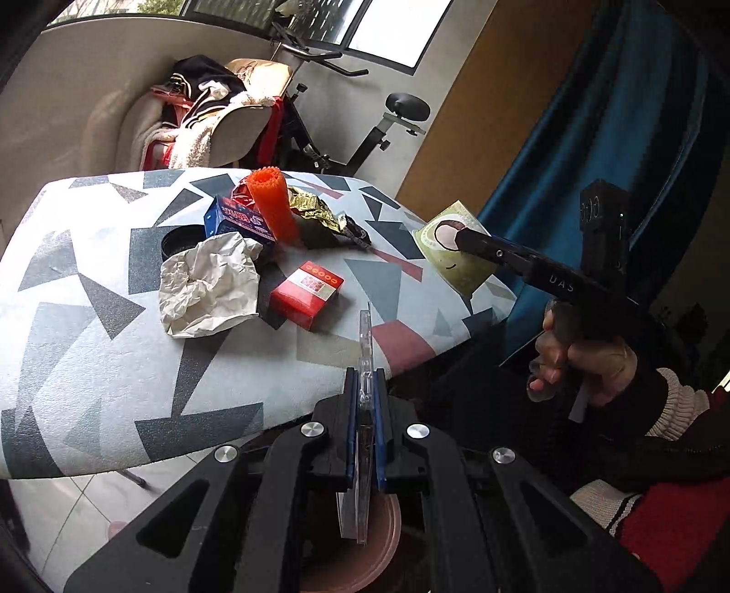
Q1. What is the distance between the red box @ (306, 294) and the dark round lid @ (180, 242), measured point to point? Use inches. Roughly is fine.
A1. About 8 in, straight-line.

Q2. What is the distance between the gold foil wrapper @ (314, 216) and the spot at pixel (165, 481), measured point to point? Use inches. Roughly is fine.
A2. About 27 in, straight-line.

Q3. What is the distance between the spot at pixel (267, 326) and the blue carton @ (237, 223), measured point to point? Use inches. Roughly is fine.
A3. About 5 in, straight-line.

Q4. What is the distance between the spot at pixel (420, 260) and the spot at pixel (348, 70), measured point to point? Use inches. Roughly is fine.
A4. About 53 in, straight-line.

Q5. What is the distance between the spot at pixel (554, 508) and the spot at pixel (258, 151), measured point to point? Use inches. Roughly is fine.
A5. About 52 in, straight-line.

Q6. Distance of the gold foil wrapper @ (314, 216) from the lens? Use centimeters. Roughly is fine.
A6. It's roughly 42 cm from the lens.

